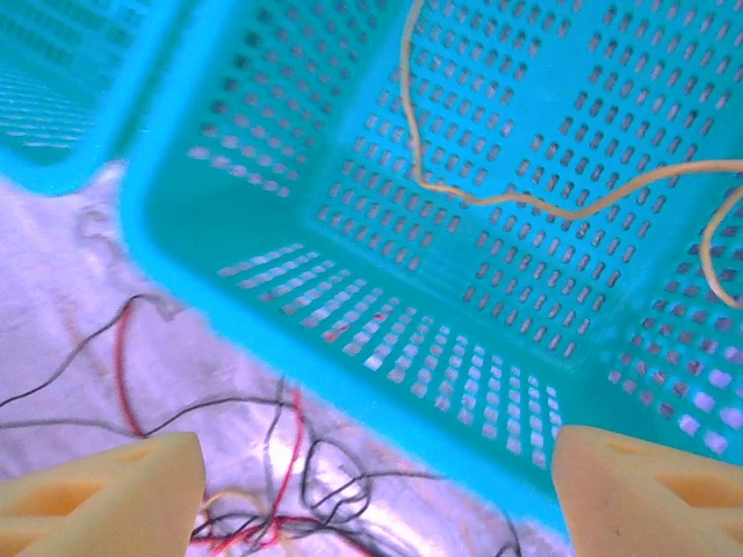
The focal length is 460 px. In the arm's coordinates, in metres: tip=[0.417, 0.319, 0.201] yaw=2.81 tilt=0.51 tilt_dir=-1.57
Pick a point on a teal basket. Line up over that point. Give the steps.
Teal basket: pixel (470, 331)
Spot straight below the gripper: (416, 374)
Gap right in the picture ≈ 0.024 m
Gap up in the picture ≈ 0.010 m
Picture right, in the arm's axes = (cos(yaw), sin(yaw)) = (cos(2.81), sin(2.81)) = (-0.946, 0.326)
Picture up, in the arm's axes = (-sin(yaw), cos(yaw)) = (-0.326, -0.946)
Move = gap right * picture right + gap up * picture up = 0.024 * (-0.946, 0.326) + 0.010 * (-0.326, -0.946) = (-0.026, -0.002) m
Target = tip + move = (0.417, 0.319) + (-0.026, -0.002) = (0.391, 0.317) m
Distance to move = sqrt((-0.026)^2 + (-0.002)^2) = 0.026 m
Lined up to begin with (within 0.02 m)? 0.026 >= 0.02, so no
